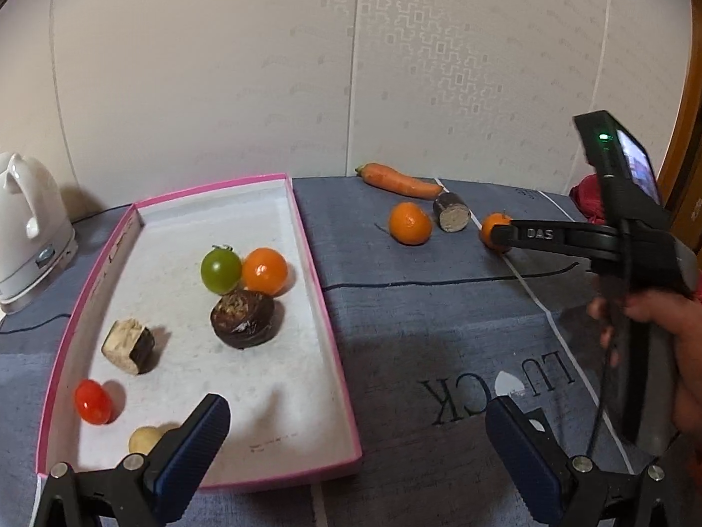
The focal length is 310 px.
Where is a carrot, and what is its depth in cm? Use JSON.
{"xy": [383, 177], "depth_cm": 34.5}
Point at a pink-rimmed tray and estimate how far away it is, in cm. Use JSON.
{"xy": [294, 430], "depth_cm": 15.3}
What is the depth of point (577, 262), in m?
0.290
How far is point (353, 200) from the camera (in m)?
0.331
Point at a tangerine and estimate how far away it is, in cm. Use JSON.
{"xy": [494, 219], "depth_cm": 27.0}
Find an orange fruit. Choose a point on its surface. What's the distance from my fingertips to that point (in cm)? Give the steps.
Where the fingertips would meet: pixel (356, 385), depth ≈ 13.1 cm
Orange fruit: pixel (408, 222), depth ≈ 25.9 cm
Forward = object depth - fingertip depth = 25.9 - 13.1 = 12.8 cm
Right of the fingertips ≈ 4.5 cm
Down from the fingertips ≈ -10.7 cm
Distance = √(forward² + right² + down²) = √(12.8² + 4.5² + (-10.7)²) = 17.3 cm
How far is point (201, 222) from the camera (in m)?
0.288
